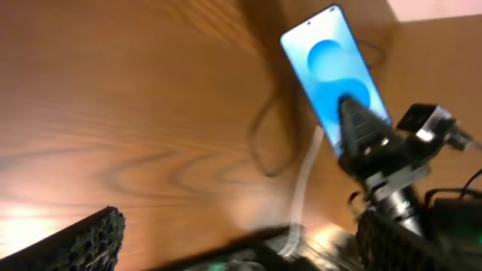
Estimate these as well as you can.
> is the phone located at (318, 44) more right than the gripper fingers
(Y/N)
Y
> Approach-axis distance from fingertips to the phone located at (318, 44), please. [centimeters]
22.4 centimeters
